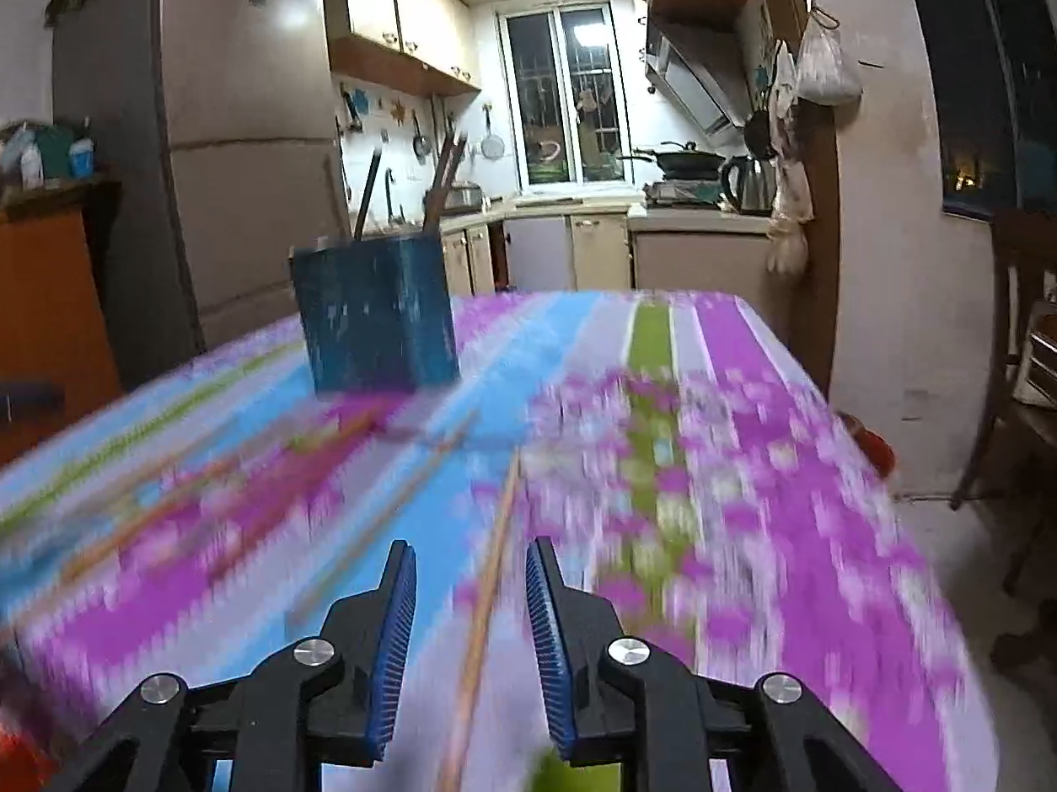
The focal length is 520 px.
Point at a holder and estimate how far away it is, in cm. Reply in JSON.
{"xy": [378, 316], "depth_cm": 42.9}
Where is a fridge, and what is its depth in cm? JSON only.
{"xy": [217, 122], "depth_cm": 86.0}
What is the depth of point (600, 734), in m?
0.065
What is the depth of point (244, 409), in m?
0.473
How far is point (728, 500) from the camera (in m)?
0.242
